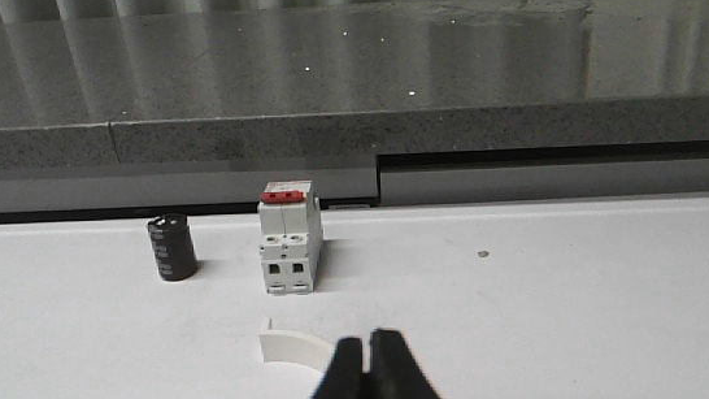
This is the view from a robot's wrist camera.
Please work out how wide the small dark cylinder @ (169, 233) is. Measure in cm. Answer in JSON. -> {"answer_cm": 2.7}
